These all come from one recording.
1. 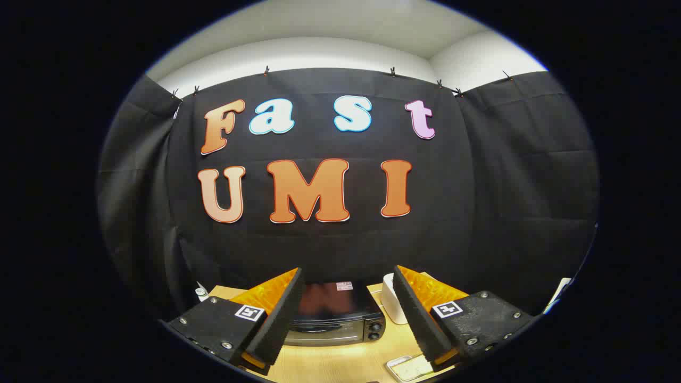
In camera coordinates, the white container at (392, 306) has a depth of 46 centimeters.
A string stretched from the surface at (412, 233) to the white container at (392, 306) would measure 44 centimeters.
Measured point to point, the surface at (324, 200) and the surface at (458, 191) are 75 centimeters apart.
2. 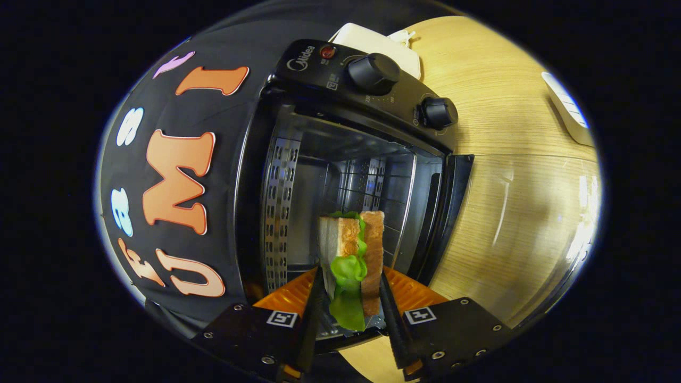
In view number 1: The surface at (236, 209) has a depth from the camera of 69 centimeters.
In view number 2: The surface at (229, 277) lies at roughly 50 centimeters from the camera.
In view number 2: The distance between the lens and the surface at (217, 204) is 44 centimeters.
